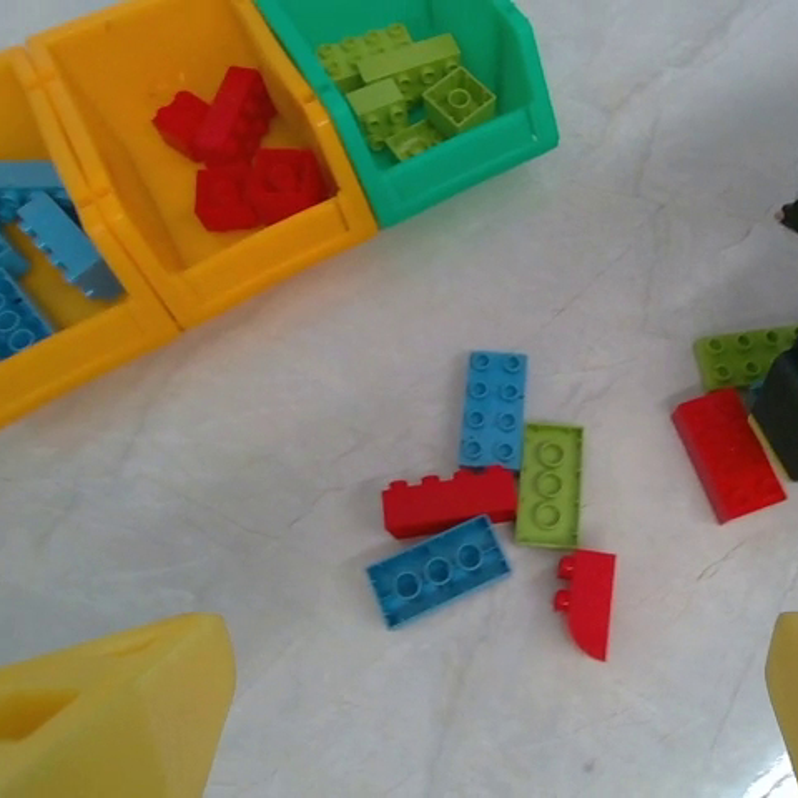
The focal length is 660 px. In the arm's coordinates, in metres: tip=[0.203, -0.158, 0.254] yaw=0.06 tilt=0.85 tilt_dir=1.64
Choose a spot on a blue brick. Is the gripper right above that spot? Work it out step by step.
Blue brick: pixel (461, 561)
Going straight down, the gripper lands at: (499, 663)
Offset right in the picture ≈ -0.017 m
Offset up in the picture ≈ 0.046 m
Picture right, in the arm's axes = (cos(yaw), sin(yaw)) = (cos(0.06), sin(0.06)) = (0.998, 0.060)
Picture up, in the arm's axes = (-sin(yaw), cos(yaw)) = (-0.060, 0.998)
Move = offset right · picture right + offset up · picture up = -0.017 · (0.998, 0.060) + 0.046 · (-0.060, 0.998) = (-0.020, 0.045) m
Target = tip + move = (0.203, -0.158) + (-0.020, 0.045) = (0.183, -0.113) m
Length of the move = √((-0.020)² + 0.045²) = 0.049 m
Lined up (within 0.02 m)? 0.049 ≥ 0.02, so no
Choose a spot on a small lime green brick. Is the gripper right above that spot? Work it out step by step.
Small lime green brick: pixel (461, 103)
Going straight down, the gripper lands at: (499, 663)
Offset right in the picture ≈ -0.021 m
Offset up in the picture ≈ 0.317 m
Picture right, in the arm's axes = (cos(yaw), sin(yaw)) = (cos(0.06), sin(0.06)) = (0.998, 0.060)
Picture up, in the arm's axes = (-sin(yaw), cos(yaw)) = (-0.060, 0.998)
Move = offset right · picture right + offset up · picture up = -0.021 · (0.998, 0.060) + 0.317 · (-0.060, 0.998) = (-0.040, 0.315) m
Target = tip + move = (0.203, -0.158) + (-0.040, 0.315) = (0.163, 0.157) m
Length of the move = √((-0.040)² + 0.315²) = 0.318 m
Lined up (within 0.02 m)? 0.318 ≥ 0.02, so no
